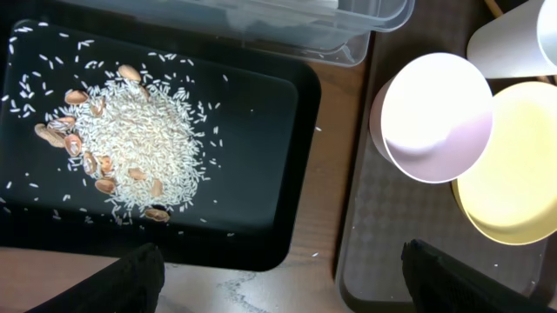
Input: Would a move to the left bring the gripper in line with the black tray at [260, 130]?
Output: yes
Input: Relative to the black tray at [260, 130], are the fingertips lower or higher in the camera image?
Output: lower
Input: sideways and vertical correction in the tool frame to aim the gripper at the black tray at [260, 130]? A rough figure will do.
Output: left: 0.02 m and down: 0.03 m
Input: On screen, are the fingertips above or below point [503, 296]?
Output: above
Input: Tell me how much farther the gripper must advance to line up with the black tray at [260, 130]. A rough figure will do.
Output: around 0.19 m
